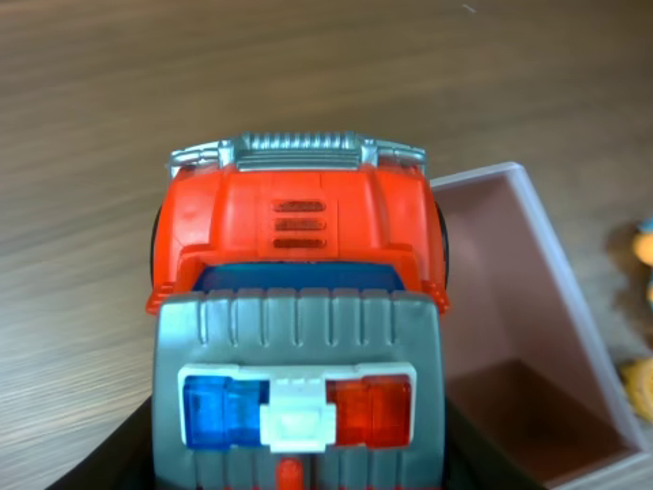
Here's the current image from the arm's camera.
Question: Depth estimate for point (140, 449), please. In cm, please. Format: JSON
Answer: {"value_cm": 6.3}

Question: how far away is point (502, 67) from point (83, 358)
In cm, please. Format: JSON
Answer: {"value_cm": 45.7}

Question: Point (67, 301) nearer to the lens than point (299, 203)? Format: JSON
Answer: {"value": false}

